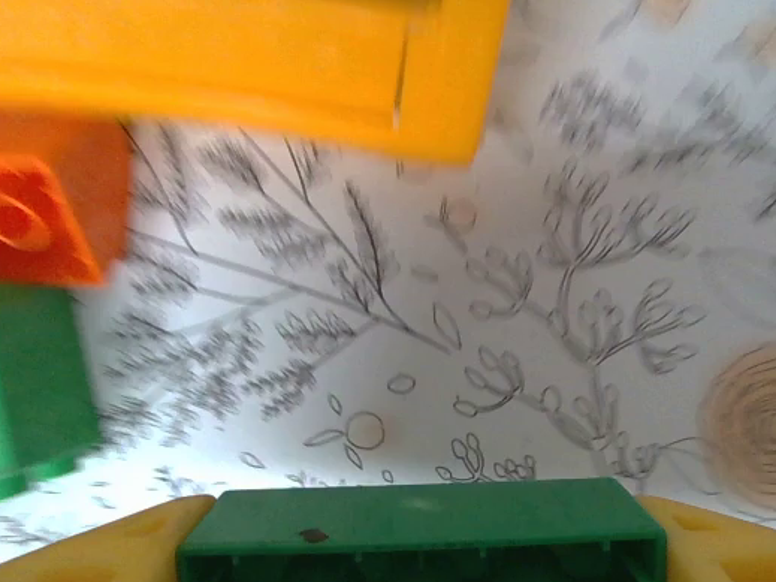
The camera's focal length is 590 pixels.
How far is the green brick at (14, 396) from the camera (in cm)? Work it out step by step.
Actual size ≈ 4.2 cm
Opposite edges: (14, 286), (14, 494)
Size in pixels = 494 - 286 = 208 px
Distance from the camera = focal length × actual size / size in pixels = 590 × 4.2 / 208 = 11.9 cm
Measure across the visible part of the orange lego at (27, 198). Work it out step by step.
Actual size ≈ 3.7 cm
Opposite edges: (23, 281), (33, 114)
Size in pixels = √((33 - 23)² + (281 - 114)²) = 167 px
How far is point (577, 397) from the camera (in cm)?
13.6
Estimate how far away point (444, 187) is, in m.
0.14
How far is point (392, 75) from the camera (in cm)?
10.0
